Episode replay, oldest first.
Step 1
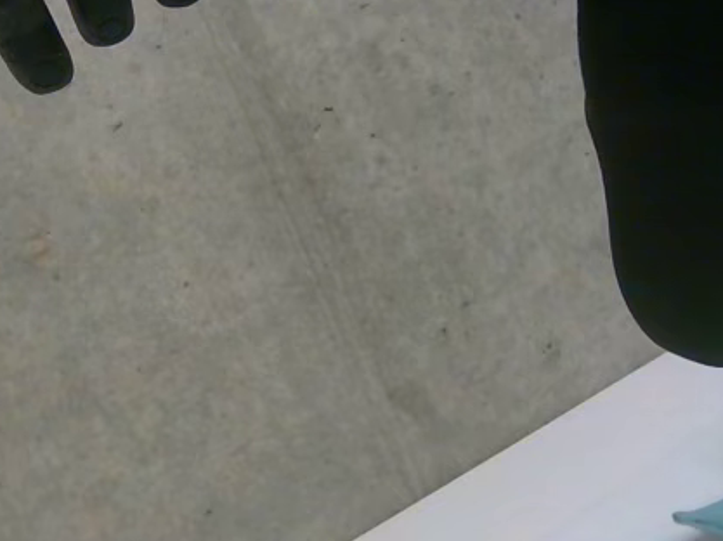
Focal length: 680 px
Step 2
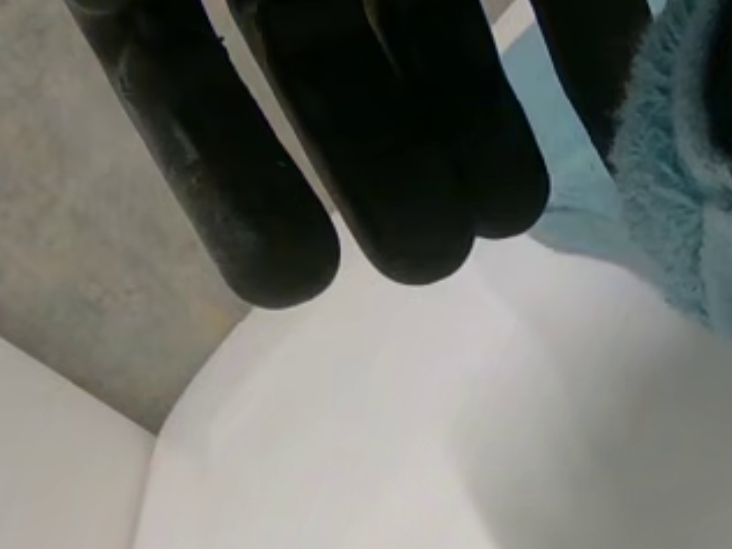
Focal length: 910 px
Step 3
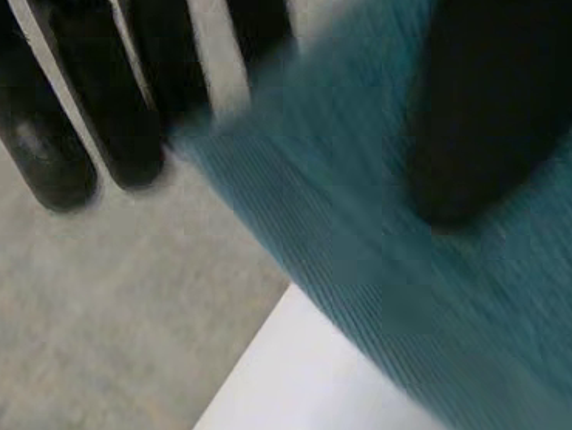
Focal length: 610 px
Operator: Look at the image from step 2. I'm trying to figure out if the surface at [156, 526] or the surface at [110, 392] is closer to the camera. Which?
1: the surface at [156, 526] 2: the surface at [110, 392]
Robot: 1
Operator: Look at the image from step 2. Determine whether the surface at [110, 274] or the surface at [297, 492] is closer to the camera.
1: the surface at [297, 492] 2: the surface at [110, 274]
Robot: 1
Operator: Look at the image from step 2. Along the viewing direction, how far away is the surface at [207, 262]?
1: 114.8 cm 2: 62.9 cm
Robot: 2
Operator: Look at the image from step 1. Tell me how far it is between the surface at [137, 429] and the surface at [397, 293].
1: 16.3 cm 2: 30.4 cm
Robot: 2
